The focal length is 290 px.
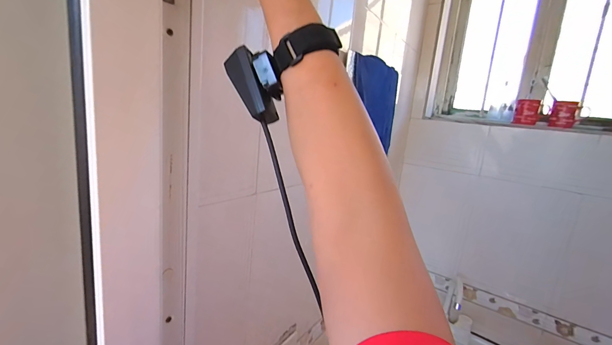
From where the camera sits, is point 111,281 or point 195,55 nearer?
point 111,281

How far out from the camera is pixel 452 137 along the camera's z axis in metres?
1.18

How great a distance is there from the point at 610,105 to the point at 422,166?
24.29 inches

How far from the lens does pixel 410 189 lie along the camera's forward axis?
1299 mm

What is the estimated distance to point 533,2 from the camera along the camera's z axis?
1034 mm

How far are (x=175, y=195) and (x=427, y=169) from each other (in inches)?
44.10

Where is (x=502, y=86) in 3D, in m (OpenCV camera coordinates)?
(0.756, -0.332, 1.109)

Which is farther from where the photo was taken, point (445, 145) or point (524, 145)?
point (524, 145)

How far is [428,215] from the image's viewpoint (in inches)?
49.74

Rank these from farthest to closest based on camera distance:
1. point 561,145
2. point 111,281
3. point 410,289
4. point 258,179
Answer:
point 561,145 → point 258,179 → point 111,281 → point 410,289

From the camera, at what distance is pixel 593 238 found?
1.06 metres

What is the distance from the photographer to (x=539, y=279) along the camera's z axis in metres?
1.26

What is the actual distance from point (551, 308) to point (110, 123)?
153.3cm

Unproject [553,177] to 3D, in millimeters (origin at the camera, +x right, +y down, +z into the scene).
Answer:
(1174, 25, 1368)

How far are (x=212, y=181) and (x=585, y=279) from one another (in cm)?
136.1

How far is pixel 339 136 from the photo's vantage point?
0.23 meters

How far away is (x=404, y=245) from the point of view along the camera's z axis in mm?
208

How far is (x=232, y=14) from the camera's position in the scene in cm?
41.5

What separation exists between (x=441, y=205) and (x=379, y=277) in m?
1.16

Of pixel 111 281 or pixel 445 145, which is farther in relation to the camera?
pixel 445 145

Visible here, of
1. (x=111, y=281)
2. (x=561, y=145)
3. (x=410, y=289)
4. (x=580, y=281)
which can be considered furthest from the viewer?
(x=561, y=145)

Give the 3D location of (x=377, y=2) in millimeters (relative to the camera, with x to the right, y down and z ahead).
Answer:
(356, -846, 1436)

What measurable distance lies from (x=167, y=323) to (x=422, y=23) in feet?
4.31
